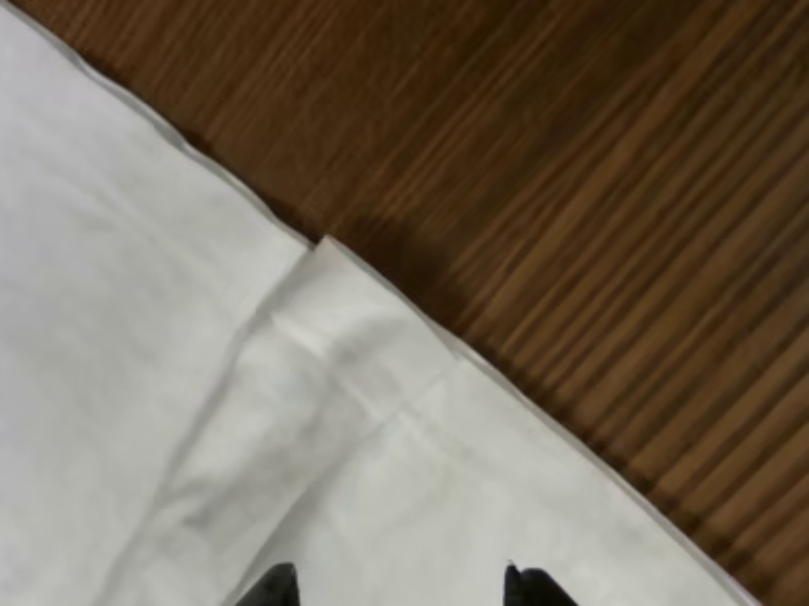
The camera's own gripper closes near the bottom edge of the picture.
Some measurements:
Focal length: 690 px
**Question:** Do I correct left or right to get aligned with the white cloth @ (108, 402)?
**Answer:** left

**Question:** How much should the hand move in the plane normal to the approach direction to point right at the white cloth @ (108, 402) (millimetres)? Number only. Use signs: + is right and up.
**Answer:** -93, -29

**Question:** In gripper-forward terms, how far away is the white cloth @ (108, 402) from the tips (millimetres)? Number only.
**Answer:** 107

